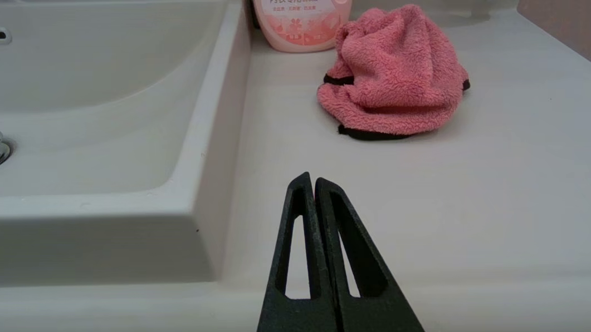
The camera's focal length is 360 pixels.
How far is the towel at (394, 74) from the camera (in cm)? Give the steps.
True span ≈ 12.1 cm
Endpoints: (330, 115), (449, 40)
Span in the image = √((449 − 330)² + (115 − 40)²) = 141 px
Distance from the camera = focal length × true span ÷ span in the image = 360 × 12.1 ÷ 141 = 30.9 cm
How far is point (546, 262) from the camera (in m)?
0.215
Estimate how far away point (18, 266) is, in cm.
19.6
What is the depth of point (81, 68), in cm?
40.6
